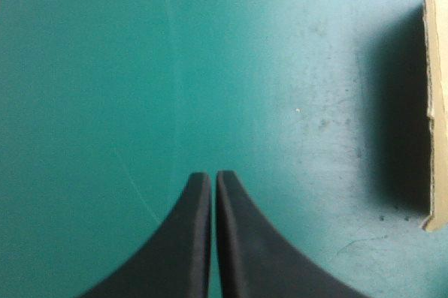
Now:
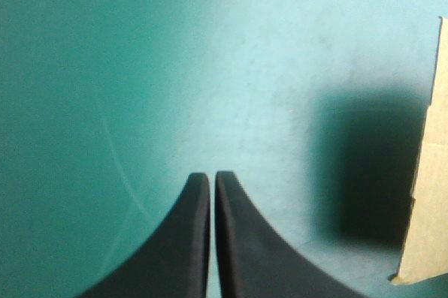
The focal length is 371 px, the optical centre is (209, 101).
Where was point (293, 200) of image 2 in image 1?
[321, 200]
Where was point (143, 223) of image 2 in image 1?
hidden
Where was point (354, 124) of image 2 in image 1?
[371, 105]
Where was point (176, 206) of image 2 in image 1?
on the gripper
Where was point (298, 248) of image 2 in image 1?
[337, 250]
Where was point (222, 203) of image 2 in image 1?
on the gripper
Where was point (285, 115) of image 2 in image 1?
[291, 116]
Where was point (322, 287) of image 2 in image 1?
on the gripper
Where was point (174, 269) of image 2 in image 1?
on the gripper
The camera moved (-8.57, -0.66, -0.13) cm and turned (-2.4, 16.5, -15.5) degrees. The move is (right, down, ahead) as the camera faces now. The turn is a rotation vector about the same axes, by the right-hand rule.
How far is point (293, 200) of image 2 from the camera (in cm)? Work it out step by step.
Match in image 1: (321, 200)
Lens distortion: small
Without the rotation = (321, 200) rotated by (2.4, -16.5, 15.5) degrees = (185, 192)
Disparity in x = 185 - 293 = -108 px
Pixels from centre = 185 - 209 = -24 px
Depth = (focal length * move right - pixels from centre * move ahead) / disparity = (371 * (-8.57) - (-24) * (-0.13)) / (-108) = (-3179.47 - 3.12) / (-108) = -3182.59 / (-108) = 29.5 cm
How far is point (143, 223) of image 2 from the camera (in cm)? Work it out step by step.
Match in image 1: hidden, so can't triangulate
Estimated depth: about 26.9 cm
